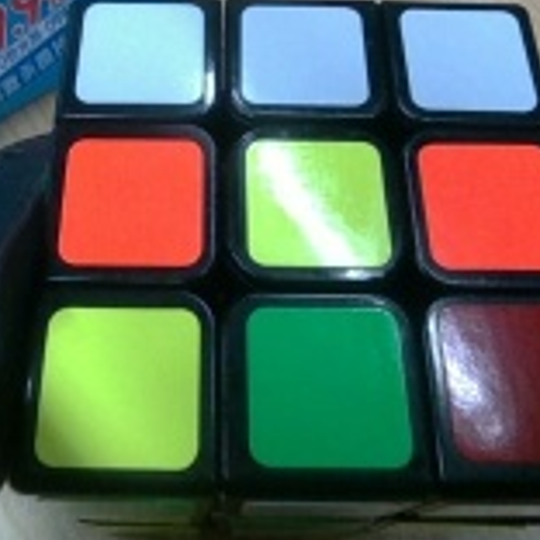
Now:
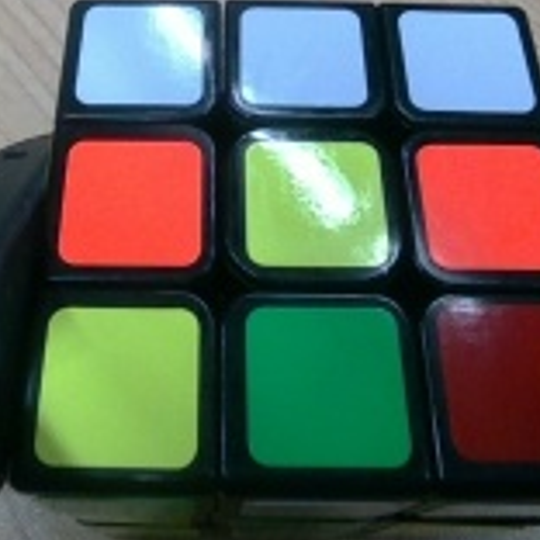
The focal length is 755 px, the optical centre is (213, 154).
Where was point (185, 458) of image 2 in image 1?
moved
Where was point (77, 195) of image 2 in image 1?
moved
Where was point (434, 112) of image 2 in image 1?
moved
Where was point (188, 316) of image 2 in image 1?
moved
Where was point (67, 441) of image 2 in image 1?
moved
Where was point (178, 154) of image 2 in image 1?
moved
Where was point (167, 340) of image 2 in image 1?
moved
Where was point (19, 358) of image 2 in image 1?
on the gripper
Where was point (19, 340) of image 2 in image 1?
on the gripper
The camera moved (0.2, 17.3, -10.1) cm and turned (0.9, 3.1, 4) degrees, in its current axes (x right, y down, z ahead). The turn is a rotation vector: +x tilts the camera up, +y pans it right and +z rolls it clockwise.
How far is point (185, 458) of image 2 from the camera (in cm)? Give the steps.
In image 1: it moved, so can't triangulate
Depth by eye ~ 6.8 cm
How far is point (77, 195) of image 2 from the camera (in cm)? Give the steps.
In image 1: it moved, so can't triangulate
Depth by eye ~ 8.0 cm
